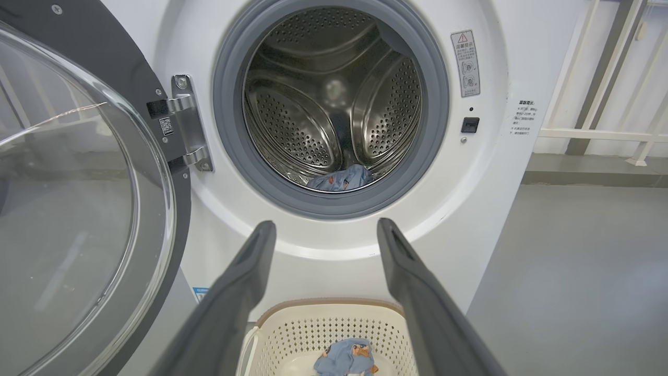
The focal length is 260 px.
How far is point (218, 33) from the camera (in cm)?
30.2
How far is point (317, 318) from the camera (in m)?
0.485
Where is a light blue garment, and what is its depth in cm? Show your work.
Position in the image: (337, 362)
Edges: (320, 357), (372, 357)
Span in the image = 372 - 320 = 52 px
Real span ≈ 9.9 cm
Depth = focal length · real span / span in the image = 260 · 9.9 / 52 = 49.5 cm
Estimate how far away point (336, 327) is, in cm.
49.3
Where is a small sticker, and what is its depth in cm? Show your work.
Position in the image: (462, 38)
Edges: (461, 32), (473, 95)
Span in the image = √((473 - 461)² + (95 - 32)²) = 64 px
Real span ≈ 7.9 cm
Depth = focal length · real span / span in the image = 260 · 7.9 / 64 = 32.1 cm
